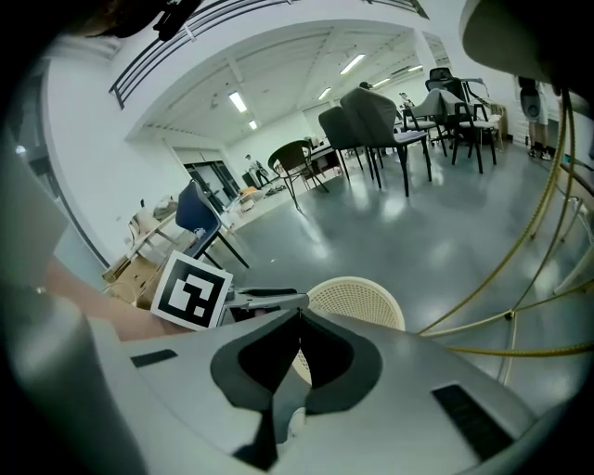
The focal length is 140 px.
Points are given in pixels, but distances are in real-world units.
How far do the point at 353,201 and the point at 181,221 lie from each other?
1.56 m

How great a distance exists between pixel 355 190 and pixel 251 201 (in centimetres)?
379.4

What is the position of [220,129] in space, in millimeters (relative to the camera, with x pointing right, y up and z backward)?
(-2711, 3724, -3689)

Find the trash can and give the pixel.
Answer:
(357, 298)

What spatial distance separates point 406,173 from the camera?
0.83 metres

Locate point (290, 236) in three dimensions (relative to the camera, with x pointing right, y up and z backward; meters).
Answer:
(-0.089, 0.017, -1.288)

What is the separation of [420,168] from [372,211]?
0.99m

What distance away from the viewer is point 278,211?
197.2 centimetres

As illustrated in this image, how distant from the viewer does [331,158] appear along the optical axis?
6.563ft

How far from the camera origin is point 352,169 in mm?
2017

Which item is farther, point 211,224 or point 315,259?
point 211,224

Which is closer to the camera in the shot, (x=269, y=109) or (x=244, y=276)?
(x=244, y=276)

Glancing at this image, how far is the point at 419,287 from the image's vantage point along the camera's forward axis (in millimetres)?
470

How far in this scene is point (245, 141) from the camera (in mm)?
5000

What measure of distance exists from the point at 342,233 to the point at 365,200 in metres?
0.45

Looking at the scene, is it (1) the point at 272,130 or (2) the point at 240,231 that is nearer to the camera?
(2) the point at 240,231

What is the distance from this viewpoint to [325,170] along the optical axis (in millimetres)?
2096

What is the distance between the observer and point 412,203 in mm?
856
